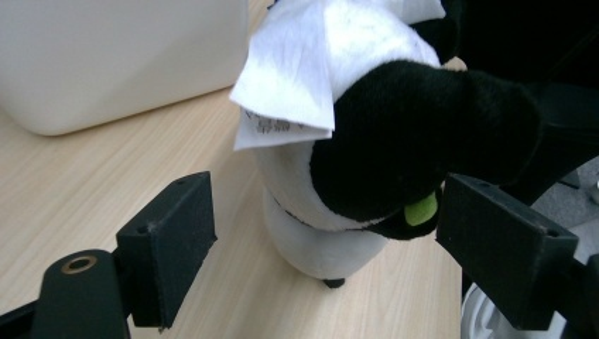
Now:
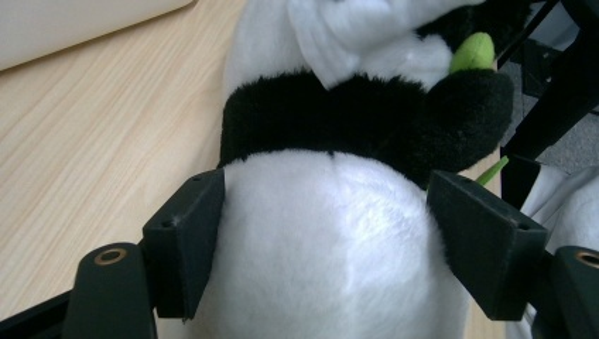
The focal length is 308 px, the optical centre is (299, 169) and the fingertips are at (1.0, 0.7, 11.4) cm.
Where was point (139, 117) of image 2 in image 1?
[191, 168]
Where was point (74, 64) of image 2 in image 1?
[144, 125]
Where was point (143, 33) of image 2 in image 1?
[196, 105]
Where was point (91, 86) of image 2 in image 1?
[156, 142]
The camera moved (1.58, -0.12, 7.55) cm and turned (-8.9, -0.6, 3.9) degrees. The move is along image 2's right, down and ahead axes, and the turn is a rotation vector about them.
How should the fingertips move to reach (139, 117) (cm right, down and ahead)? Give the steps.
Same point in image 1: (191, 168)
Lens distortion: small
With the camera's turn undone = (191, 168) rotated by (8.9, 0.6, -3.9) degrees = (192, 127)
Parallax in x = 192 - 139 = 53 px
Pixels from centre = 192 - 299 = -107 px
Depth = (focal length · move right - pixels from centre · move ahead) / parallax = (308 · 1.58 - (-107) · 7.55) / 53 = (486.64 - (-807.85)) / 53 = 1294.49 / 53 = 24.4 cm
Right of the camera ≈ -12.8 cm
Down from the camera ≈ -4.2 cm
From the fingertips = (right, down, depth) - fingertips = (-12.8, -4.2, 24.4) - (1.0, 0.7, 11.4) = (-13.8, -4.9, 13.0) cm
Between the fingers? no
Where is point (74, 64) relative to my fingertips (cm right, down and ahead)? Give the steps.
Same point in image 1: (144, 125)
Lens distortion: small
With the camera's turn undone = (144, 125) rotated by (8.9, 0.6, -3.9) degrees = (139, 86)
Parallax in x = 139 - 74 = 65 px
Pixels from centre = 139 - 299 = -160 px
Depth = (focal length · move right - pixels from centre · move ahead) / parallax = (308 · 1.58 - (-160) · 7.55) / 65 = (486.64 - (-1208)) / 65 = 1694.64 / 65 = 26.1 cm
Right of the camera ≈ -19.3 cm
Down from the camera ≈ -9.1 cm
From the fingertips = (right, down, depth) - fingertips = (-19.3, -9.1, 26.1) - (1.0, 0.7, 11.4) = (-20.3, -9.8, 14.7) cm
Between the fingers? no
